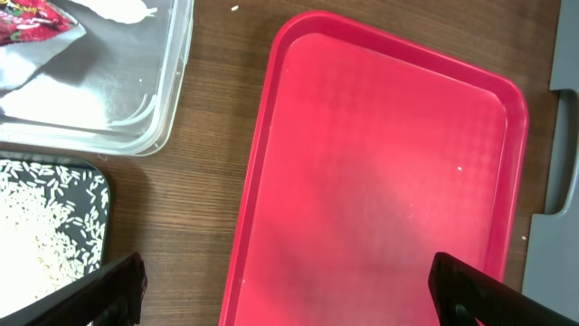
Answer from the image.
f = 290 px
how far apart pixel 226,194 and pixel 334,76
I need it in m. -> 0.144m
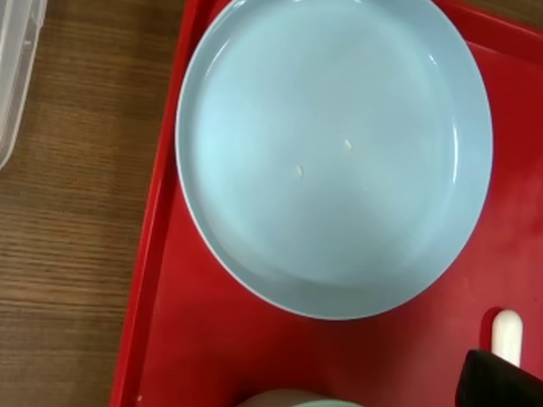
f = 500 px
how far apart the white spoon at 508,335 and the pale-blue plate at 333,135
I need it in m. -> 0.170m
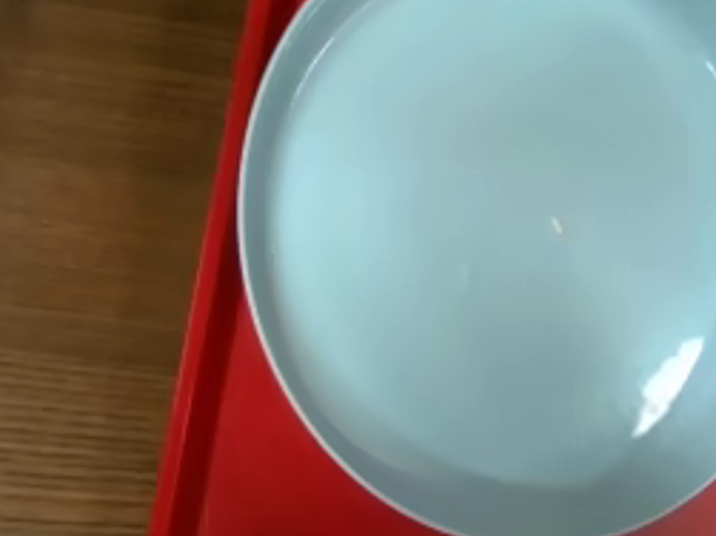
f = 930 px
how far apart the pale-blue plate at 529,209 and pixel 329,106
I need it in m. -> 0.068m
